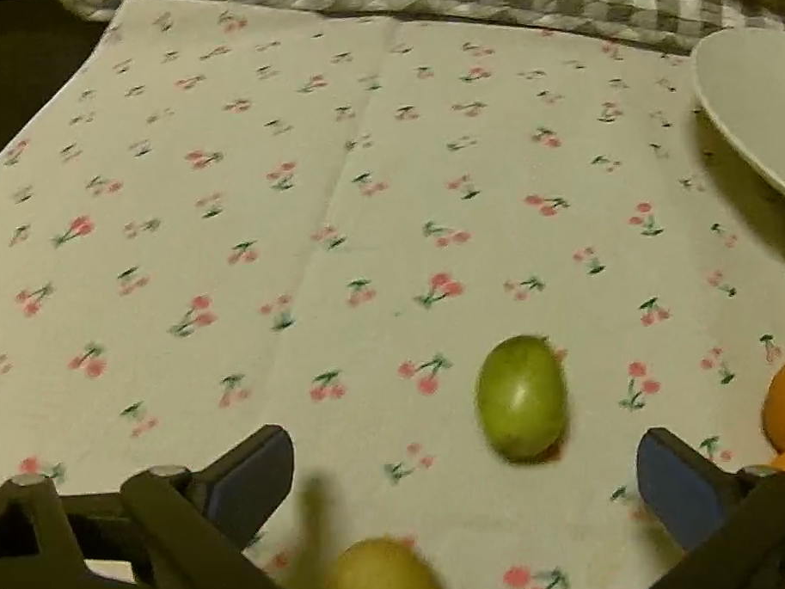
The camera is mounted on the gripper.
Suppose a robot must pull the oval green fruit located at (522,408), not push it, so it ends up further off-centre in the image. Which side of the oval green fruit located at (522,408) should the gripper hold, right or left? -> right
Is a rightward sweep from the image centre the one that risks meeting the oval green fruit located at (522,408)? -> yes
